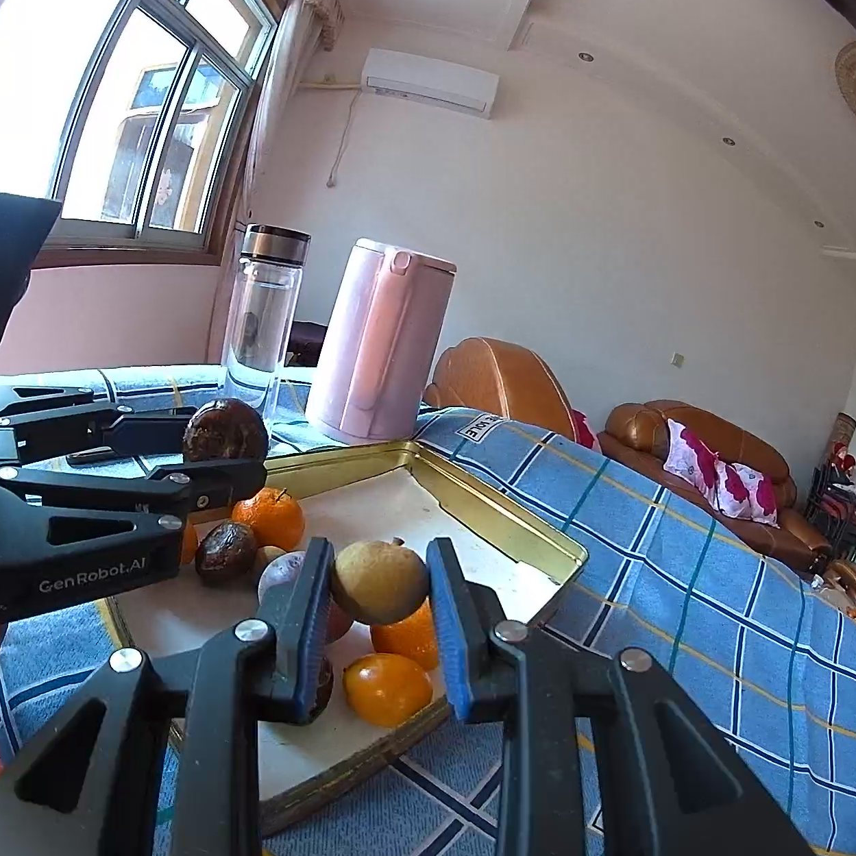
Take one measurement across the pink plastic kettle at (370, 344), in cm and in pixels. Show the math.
Actual size ≈ 12.5 cm
Edges: (326, 332), (431, 361)
Size in pixels = √((431 − 326)² + (361 − 332)²) = 109 px
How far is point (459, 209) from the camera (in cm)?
217.7
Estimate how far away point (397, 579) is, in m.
0.104
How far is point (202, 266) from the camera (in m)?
1.832
